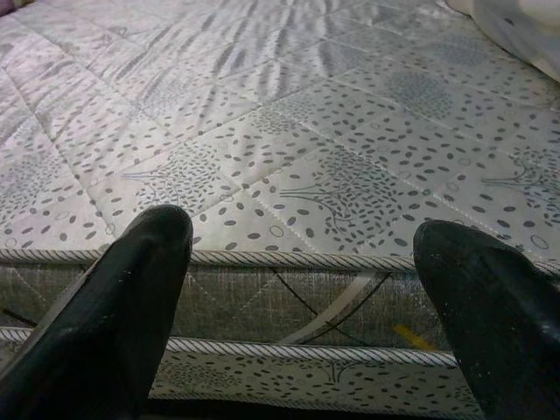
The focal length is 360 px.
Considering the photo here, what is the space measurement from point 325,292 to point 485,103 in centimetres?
27.3

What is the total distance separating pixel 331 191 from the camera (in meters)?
0.274

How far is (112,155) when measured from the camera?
1.119 feet

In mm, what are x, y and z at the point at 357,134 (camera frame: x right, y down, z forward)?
(70, -70, 329)

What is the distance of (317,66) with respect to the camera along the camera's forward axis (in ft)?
1.474

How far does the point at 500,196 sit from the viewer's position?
0.847 ft

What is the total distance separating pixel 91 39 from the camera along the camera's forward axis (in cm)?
62.2

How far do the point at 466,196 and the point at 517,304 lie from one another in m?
0.222

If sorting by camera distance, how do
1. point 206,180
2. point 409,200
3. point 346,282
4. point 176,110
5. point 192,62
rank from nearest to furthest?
point 346,282, point 409,200, point 206,180, point 176,110, point 192,62

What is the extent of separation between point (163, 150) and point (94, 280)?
0.292m

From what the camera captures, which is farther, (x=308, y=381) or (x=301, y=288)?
(x=308, y=381)

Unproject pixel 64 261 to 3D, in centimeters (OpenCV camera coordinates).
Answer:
(-15.5, 3.6, 25.3)

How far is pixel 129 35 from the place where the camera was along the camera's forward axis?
2.030ft

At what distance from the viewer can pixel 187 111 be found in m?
0.389

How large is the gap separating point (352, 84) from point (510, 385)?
38.7 cm

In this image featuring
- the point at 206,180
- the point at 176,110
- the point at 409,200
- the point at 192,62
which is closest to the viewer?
the point at 409,200

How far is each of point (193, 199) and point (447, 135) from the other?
0.230 metres

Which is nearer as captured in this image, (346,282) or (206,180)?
(346,282)

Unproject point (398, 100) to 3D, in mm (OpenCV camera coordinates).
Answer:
(122, -115, 371)

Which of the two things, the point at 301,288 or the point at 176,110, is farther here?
the point at 176,110

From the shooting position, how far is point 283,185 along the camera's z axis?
11.18 inches

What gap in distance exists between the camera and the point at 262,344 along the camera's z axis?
9.89 inches

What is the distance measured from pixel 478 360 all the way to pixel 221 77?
440 mm
